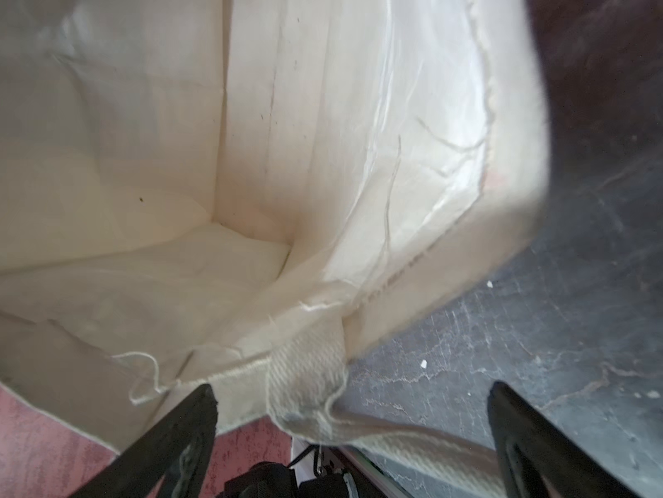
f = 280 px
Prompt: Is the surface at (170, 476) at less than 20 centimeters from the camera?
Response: yes

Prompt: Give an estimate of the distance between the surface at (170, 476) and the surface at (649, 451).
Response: 20 centimeters

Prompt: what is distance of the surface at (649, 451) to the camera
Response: 12 centimeters

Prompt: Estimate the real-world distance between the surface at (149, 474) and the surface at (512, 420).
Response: 10 centimeters

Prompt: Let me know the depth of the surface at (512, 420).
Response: 8 centimeters

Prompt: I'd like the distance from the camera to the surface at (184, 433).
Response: 8 centimeters

